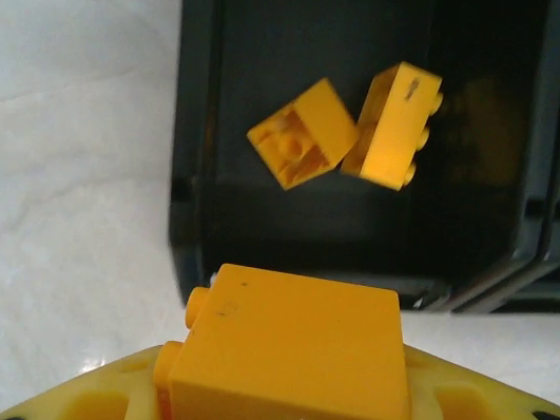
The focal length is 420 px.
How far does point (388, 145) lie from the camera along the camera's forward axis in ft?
0.561

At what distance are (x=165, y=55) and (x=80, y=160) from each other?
62 millimetres

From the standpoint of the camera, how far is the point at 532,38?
13.3cm

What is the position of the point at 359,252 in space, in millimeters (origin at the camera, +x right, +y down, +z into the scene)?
(39, 21, 206)

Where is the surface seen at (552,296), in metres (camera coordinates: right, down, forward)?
(0.118, 0.037, 0.181)

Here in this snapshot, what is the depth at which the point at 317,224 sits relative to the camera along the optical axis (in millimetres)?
206

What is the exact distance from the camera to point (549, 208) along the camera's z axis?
0.443 ft

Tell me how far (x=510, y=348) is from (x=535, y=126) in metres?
0.156

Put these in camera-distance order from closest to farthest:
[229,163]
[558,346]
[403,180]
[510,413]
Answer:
[510,413] → [403,180] → [229,163] → [558,346]

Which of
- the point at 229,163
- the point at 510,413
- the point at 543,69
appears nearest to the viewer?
the point at 510,413

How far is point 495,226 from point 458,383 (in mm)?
89

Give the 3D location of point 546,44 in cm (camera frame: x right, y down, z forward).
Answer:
(8.2, -5.1, 12.8)

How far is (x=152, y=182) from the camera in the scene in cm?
19.4

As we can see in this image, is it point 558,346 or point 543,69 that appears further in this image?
point 558,346

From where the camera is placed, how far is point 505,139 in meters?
0.142

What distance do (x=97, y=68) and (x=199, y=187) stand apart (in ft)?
0.335

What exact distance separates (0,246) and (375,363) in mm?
192

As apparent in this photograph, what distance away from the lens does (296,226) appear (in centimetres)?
20.4

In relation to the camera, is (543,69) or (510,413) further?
(543,69)

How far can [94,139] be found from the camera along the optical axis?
18.8 centimetres

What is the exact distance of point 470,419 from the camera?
6.3 cm

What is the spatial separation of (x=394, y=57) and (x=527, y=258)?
0.110 m
